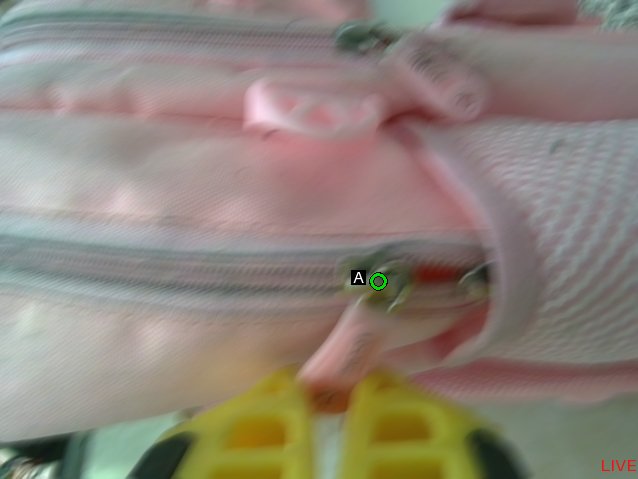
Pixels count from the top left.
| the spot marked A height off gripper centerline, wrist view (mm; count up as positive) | 30 |
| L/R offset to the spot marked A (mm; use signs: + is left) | -12 |
